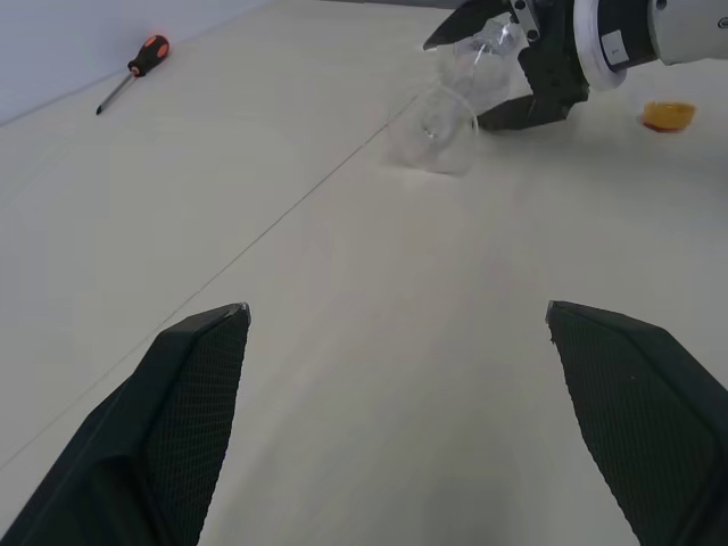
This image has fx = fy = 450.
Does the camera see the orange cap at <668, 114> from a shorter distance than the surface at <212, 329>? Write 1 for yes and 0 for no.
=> 0
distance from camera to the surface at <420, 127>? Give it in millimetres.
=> approximately 371 mm
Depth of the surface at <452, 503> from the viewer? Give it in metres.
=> approximately 0.171 m
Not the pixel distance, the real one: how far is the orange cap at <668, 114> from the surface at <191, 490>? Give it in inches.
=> approximately 16.5 in
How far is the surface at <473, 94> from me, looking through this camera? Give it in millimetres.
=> approximately 344 mm
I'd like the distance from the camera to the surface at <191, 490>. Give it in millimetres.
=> approximately 69 mm
